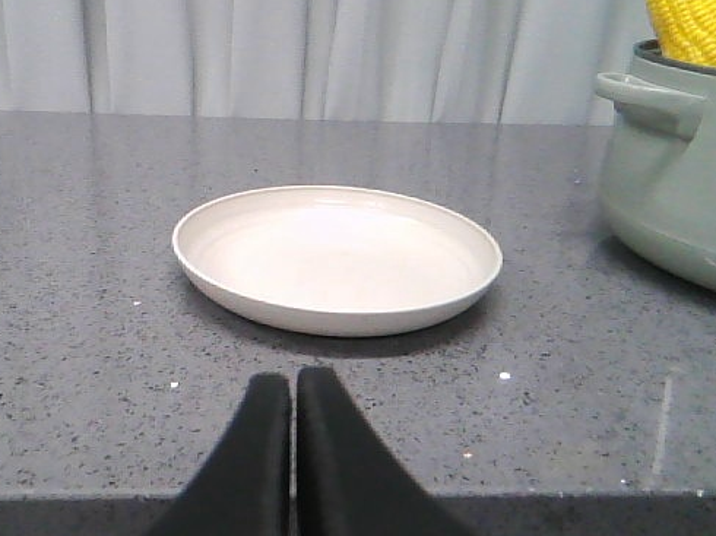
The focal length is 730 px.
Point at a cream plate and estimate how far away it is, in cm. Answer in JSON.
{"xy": [335, 260], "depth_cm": 46.6}
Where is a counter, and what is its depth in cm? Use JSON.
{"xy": [15, 297], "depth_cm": 41.9}
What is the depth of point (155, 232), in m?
0.517
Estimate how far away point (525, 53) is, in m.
0.861
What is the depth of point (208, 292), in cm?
39.0
